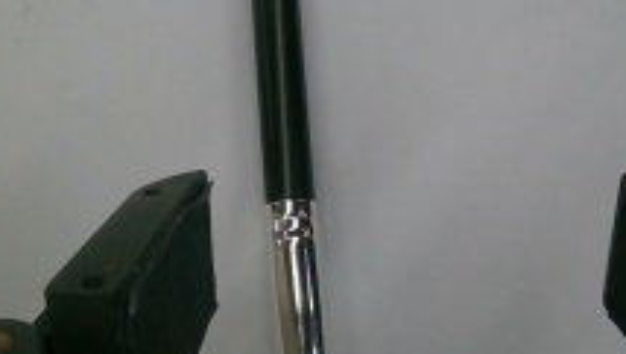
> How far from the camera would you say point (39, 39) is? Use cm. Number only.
16.3
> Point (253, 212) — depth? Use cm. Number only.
15.9
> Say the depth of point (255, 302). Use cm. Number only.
15.6
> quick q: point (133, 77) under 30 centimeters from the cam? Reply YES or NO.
YES
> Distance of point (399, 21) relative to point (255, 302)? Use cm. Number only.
8.2
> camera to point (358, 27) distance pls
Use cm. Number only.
16.9
